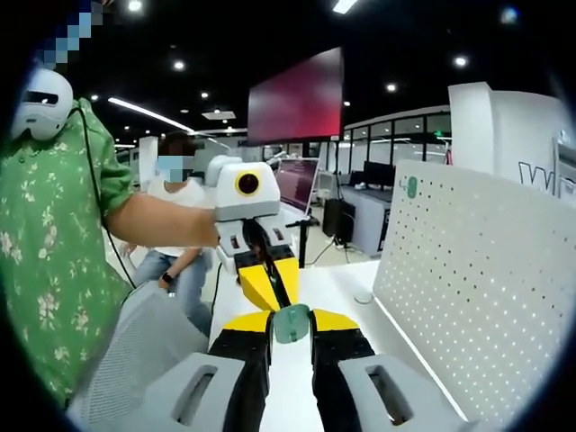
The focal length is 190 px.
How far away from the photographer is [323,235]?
294.2cm

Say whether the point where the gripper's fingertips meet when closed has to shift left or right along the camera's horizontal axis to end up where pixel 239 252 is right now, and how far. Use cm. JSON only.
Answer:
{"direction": "left", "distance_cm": 5.8}

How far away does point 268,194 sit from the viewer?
212 mm

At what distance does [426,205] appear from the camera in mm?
296

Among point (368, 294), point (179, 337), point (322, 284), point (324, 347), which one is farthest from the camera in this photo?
point (322, 284)

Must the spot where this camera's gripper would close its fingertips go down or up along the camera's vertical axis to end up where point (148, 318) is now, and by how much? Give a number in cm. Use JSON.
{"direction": "down", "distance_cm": 10.0}

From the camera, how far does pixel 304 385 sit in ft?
0.78

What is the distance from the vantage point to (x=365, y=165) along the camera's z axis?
8.834 feet

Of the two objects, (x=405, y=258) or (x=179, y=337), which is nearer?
(x=179, y=337)

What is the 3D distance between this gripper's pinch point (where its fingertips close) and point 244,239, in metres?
0.09

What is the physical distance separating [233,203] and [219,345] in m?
0.15

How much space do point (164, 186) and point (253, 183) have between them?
77.0 cm

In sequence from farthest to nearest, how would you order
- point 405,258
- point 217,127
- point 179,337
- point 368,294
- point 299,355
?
1. point 217,127
2. point 368,294
3. point 405,258
4. point 299,355
5. point 179,337

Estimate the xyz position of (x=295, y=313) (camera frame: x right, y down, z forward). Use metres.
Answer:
(0.003, 0.060, 0.115)

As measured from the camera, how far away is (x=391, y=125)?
3.69 metres

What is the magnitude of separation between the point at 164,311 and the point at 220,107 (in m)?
5.13

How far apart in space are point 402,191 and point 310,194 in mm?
415

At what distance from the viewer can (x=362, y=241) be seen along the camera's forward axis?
2.40m

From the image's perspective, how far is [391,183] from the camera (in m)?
2.70

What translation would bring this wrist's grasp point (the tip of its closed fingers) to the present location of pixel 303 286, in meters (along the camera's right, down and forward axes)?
(0.025, 0.130, 0.401)

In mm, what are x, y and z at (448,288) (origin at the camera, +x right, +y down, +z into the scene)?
(272, 114, 229)

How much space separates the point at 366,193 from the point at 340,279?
2082 mm

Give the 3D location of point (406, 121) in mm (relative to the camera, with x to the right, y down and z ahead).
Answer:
(2605, -2277, 3274)

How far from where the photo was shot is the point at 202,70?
2.18m

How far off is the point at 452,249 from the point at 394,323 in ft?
0.80

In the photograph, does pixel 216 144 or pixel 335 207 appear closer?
pixel 335 207

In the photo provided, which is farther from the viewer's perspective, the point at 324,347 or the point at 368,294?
the point at 368,294
